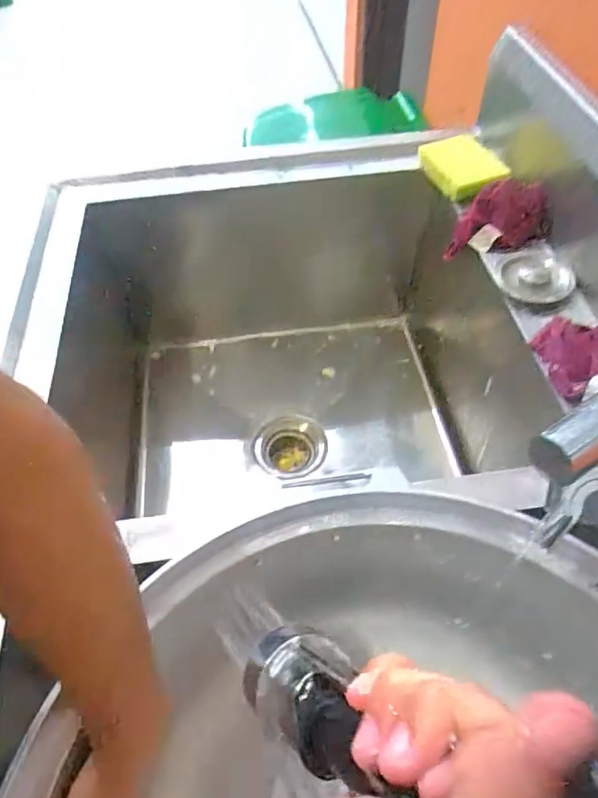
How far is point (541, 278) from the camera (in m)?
0.62
